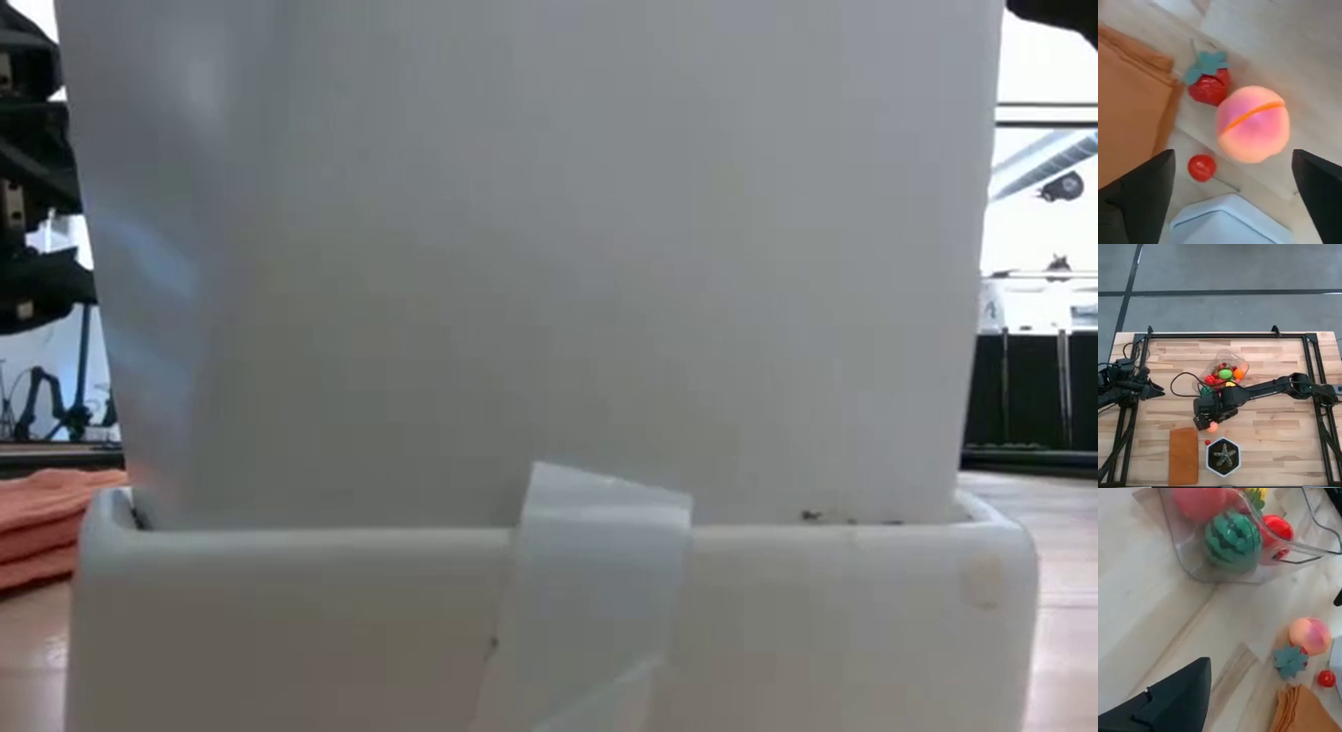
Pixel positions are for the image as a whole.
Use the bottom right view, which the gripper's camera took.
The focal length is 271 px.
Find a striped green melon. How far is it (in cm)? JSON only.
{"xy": [1232, 541], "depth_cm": 25.0}
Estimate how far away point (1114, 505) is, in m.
0.202
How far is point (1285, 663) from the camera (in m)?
0.302
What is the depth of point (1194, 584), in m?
0.240
